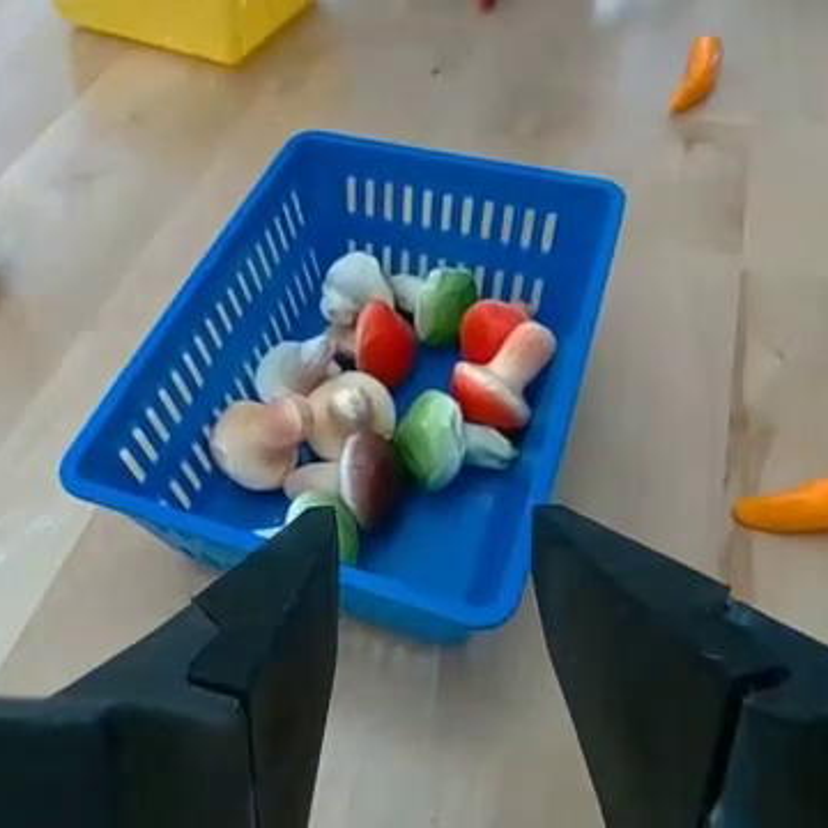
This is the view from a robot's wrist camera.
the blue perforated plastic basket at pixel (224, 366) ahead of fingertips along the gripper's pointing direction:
129 millimeters.
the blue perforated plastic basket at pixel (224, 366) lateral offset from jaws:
Left 54 millimeters.
